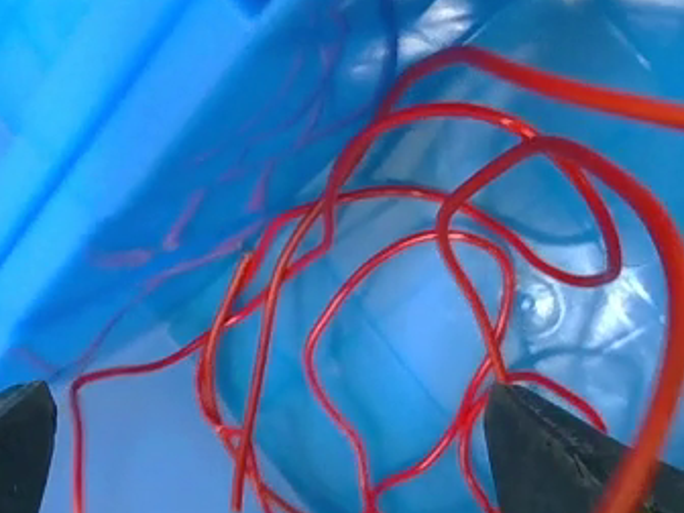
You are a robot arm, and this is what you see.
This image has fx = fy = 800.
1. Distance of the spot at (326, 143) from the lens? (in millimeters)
roughly 196 mm
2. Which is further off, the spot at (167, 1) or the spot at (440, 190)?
the spot at (440, 190)
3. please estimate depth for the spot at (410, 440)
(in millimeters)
roughly 238 mm
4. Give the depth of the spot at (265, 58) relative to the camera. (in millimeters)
roughly 112 mm
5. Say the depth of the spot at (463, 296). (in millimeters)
roughly 218 mm
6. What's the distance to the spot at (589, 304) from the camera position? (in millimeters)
roughly 205 mm
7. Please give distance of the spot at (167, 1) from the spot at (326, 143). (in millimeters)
roughly 91 mm
